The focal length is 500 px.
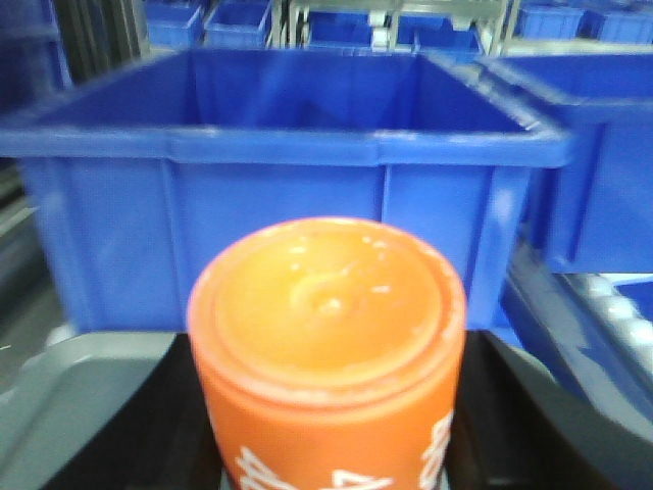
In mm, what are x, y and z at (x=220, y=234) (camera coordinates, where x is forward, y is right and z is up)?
(357, -74, -4)

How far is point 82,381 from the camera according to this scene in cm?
35.0

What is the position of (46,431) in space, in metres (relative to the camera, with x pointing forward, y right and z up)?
(0.310, -0.171, -0.124)

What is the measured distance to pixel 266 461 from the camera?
0.08 metres

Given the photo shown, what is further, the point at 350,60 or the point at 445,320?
the point at 350,60

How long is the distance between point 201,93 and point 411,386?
0.72 metres

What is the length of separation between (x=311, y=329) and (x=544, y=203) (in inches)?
18.67

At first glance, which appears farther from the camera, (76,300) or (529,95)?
(529,95)

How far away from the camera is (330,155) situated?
12.20 inches

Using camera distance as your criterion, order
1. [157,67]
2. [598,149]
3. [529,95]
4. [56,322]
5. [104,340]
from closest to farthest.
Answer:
[104,340], [56,322], [598,149], [529,95], [157,67]

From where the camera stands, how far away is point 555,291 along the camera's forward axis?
44.9cm

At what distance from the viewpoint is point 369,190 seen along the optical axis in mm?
336

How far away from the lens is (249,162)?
0.33 metres

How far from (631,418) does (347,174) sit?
23.3 centimetres

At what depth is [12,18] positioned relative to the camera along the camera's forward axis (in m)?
0.72

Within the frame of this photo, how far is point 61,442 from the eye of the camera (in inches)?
11.91

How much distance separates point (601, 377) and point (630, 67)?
1.651ft

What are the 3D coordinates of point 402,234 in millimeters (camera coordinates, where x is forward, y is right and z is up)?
(97, 15, -1)

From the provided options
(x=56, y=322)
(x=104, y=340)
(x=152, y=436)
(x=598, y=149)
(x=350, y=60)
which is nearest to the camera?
(x=152, y=436)

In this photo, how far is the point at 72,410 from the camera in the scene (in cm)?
32.6

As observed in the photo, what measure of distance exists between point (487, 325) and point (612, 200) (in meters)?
0.20

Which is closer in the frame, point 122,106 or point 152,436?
point 152,436

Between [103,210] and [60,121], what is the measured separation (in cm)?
8.5
